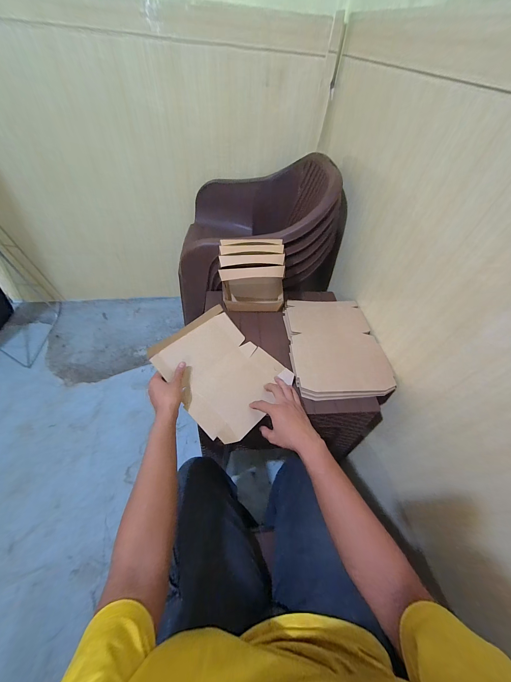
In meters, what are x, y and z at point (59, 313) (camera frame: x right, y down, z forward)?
(-1.233, -0.175, 1.536)

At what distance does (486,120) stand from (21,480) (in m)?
1.750

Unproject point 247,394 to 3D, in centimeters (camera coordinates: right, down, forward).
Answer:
(-2.1, 13.5, 61.5)

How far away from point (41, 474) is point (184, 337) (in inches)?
38.33

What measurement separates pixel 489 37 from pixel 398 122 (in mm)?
222

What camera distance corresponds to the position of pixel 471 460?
0.458m

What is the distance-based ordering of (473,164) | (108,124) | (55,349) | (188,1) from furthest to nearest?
(55,349)
(108,124)
(188,1)
(473,164)

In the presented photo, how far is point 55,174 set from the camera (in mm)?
1118

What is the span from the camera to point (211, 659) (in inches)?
11.09

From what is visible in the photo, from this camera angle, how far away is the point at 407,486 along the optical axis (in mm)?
621

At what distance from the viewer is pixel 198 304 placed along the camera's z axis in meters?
0.904

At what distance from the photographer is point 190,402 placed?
578 millimetres

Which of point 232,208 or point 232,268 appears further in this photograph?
point 232,208

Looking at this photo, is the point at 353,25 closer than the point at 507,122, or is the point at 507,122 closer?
the point at 507,122

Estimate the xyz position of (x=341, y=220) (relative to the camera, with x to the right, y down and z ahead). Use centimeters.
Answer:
(30.1, -42.2, 85.4)

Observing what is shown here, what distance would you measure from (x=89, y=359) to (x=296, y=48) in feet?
5.429

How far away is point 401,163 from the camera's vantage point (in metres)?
0.607

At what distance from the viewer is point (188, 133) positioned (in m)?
1.048

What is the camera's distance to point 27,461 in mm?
1052

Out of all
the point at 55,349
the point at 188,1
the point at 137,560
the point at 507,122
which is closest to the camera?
the point at 137,560

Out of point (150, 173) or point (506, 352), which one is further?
point (150, 173)

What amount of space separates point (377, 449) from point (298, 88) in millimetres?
1390

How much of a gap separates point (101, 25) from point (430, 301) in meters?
1.368
